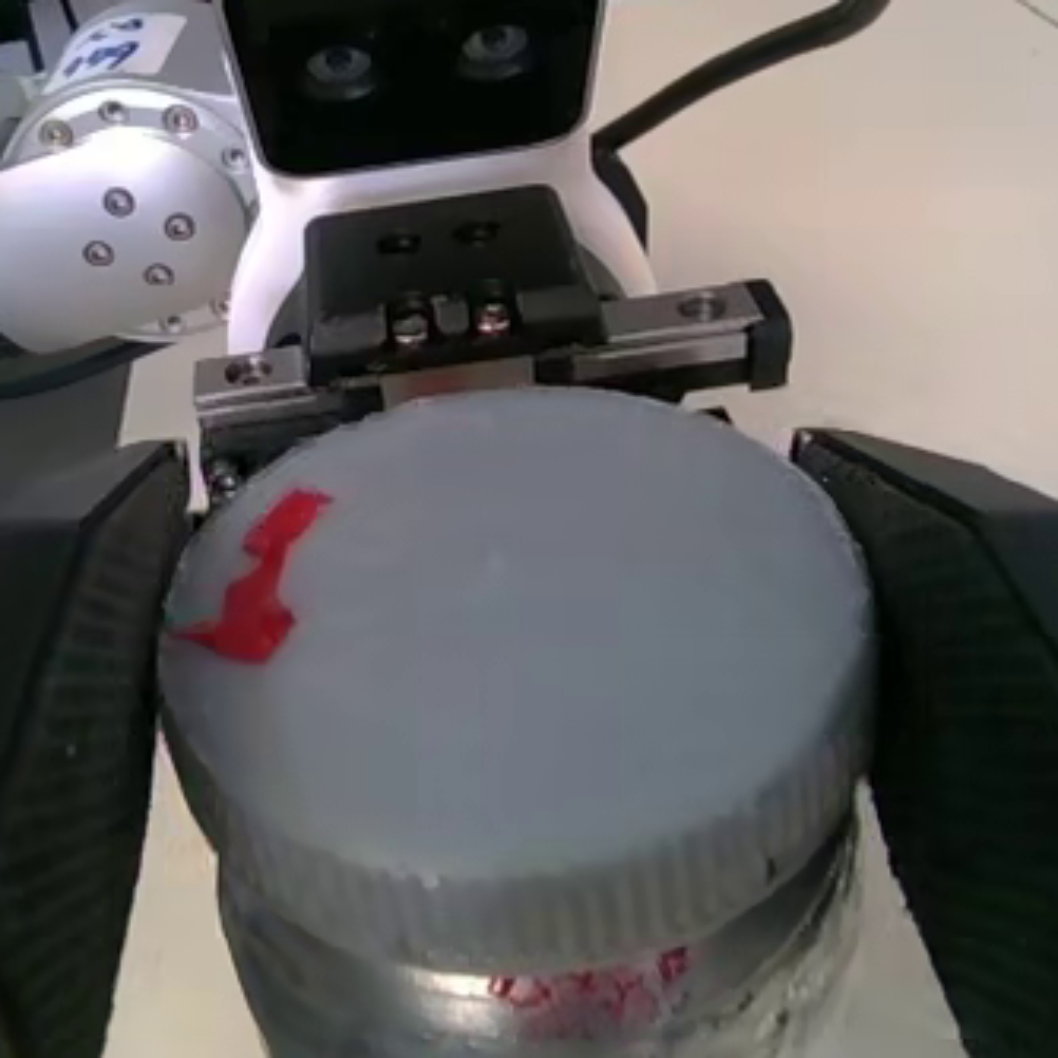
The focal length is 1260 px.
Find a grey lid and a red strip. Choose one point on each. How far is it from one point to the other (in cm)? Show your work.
Grey lid: at (555, 720), depth ≈ 7.5 cm
Red strip: at (251, 625), depth ≈ 8.5 cm
Offset in the image plane ≈ 2.0 cm
Depth offset = 8.5 - 7.5 = 1.0 cm
Straight-line distance = sqrt(offset in the image plane^2 + depth offset^2) = sqrt(2.0^2 + 1.0^2) = 2.2 cm
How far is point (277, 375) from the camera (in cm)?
15.8
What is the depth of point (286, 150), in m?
0.162
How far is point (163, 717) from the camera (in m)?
0.084
